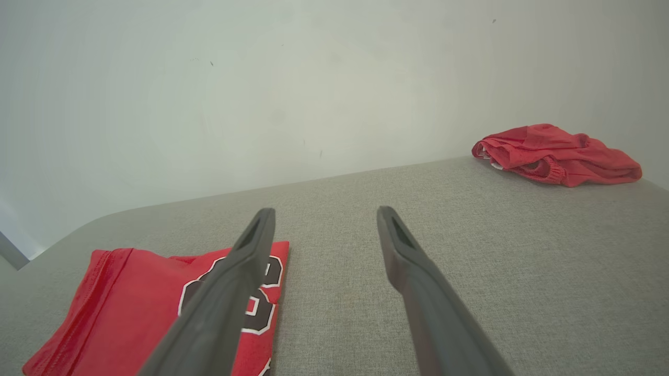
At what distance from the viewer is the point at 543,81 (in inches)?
19.95

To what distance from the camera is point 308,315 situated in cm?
22.5

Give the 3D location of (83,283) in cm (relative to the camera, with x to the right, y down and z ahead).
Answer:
(-25.9, 7.9, 25.3)

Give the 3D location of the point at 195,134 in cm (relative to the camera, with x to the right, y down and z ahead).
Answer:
(-35.0, -18.4, 63.6)

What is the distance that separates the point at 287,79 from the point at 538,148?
478mm

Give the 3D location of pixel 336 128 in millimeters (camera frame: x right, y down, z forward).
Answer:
(3, -185, 597)

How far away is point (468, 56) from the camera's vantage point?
0.50m

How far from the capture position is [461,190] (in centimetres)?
34.5

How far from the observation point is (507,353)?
0.17 m

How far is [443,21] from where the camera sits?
48.0 cm

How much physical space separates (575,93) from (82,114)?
3.813ft

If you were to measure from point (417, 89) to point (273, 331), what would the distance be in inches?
21.06

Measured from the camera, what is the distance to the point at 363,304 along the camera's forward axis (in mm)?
223

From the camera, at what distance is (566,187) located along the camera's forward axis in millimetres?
308

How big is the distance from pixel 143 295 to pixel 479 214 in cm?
35.7

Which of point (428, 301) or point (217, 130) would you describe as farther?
point (217, 130)

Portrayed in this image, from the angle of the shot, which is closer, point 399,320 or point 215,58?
point 399,320

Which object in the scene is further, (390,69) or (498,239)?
(390,69)

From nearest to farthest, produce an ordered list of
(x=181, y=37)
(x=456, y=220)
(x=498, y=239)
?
1. (x=498, y=239)
2. (x=456, y=220)
3. (x=181, y=37)

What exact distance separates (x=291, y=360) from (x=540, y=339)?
0.595 ft

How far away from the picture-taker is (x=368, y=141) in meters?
0.60

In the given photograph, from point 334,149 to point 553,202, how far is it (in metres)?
0.44

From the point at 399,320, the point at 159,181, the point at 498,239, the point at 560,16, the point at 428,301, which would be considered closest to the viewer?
the point at 428,301
